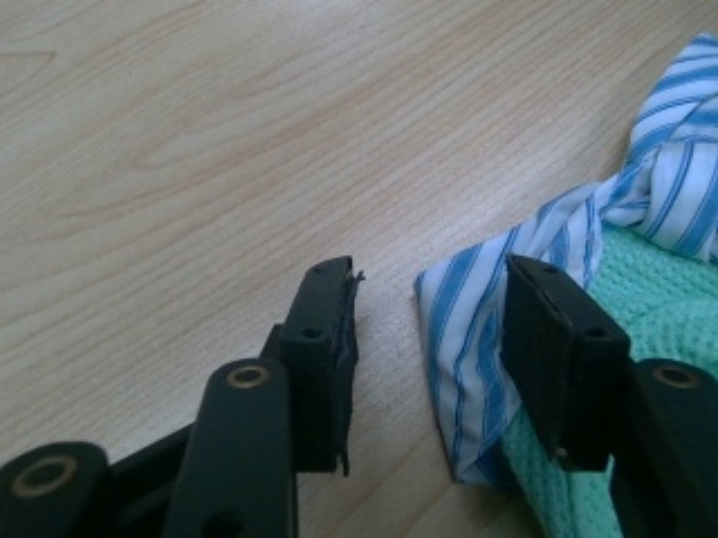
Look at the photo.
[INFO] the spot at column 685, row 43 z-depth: 5.6 inches
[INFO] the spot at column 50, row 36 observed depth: 5.9 inches
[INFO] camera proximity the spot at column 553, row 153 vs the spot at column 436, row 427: The spot at column 436, row 427
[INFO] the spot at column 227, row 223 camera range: 5.0 inches
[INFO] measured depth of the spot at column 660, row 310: 3.8 inches
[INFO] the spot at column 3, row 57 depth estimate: 5.8 inches
